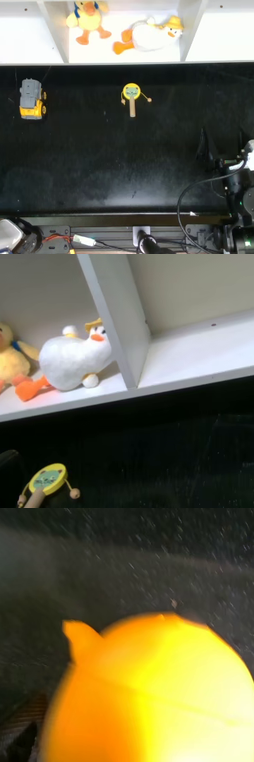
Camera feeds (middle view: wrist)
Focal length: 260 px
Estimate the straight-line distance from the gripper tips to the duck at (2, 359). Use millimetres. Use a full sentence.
Right now, the duck at (2, 359) is 429 millimetres from the gripper tips.
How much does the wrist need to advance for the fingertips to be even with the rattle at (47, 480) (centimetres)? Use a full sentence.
Along the gripper's pointing direction, the rattle at (47, 480) lies ahead of the fingertips by 15.4 centimetres.
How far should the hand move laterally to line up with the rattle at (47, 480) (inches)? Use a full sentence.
The left/right displacement of the rattle at (47, 480) relative to the tool tip is 5.2 inches left.
